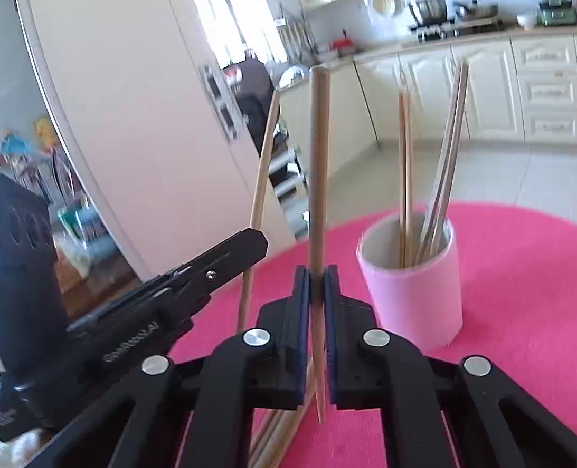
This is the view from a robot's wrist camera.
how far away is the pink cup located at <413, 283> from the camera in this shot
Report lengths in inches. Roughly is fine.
9in.
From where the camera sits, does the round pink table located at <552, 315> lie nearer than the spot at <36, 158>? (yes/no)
Yes.
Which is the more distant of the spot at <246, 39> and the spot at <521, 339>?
The spot at <246, 39>.
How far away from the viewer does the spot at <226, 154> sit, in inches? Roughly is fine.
21in.
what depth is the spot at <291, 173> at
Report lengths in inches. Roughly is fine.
44in.
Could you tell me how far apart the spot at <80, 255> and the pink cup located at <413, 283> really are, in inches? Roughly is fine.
26in.
